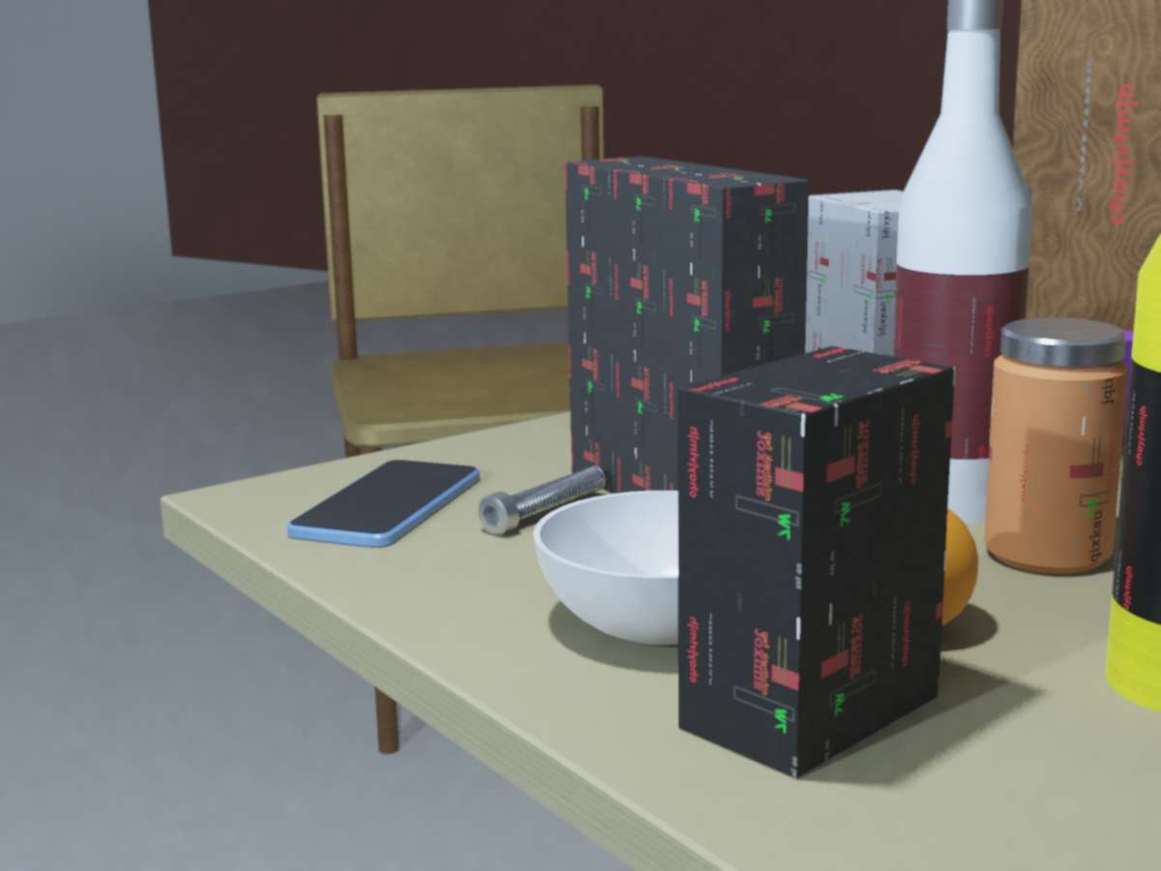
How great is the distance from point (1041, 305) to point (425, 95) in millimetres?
1073

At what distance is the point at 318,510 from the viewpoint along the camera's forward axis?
912mm

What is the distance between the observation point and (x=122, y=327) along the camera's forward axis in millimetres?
4815

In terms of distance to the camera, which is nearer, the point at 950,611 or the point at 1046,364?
the point at 950,611

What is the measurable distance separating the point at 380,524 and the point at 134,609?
5.819 feet

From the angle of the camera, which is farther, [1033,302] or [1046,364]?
[1033,302]

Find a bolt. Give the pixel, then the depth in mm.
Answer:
(537,499), 901 mm

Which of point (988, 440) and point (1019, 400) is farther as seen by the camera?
point (988, 440)

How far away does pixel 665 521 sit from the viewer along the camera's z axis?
31.59 inches

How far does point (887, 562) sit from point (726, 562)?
0.070m

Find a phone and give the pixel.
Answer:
[383,503]

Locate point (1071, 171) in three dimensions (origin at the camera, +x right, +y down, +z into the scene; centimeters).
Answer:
(45.0, -24.2, 137.0)

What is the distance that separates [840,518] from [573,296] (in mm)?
408

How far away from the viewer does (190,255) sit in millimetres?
6170

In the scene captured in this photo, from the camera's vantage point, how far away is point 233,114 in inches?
230.22

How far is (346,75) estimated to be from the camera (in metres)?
5.496

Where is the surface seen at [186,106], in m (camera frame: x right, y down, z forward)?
(-1.577, -1.314, 5.976)

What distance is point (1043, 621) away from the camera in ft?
2.455

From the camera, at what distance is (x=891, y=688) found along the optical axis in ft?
2.096
